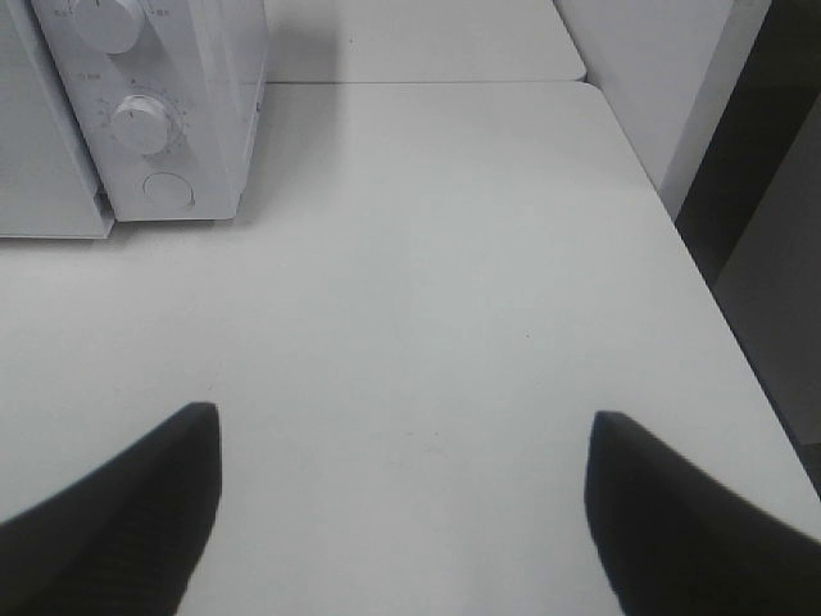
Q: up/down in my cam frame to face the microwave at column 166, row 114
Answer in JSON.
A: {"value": "up"}
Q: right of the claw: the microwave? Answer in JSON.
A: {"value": false}
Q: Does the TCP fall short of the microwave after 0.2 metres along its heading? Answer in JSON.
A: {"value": true}
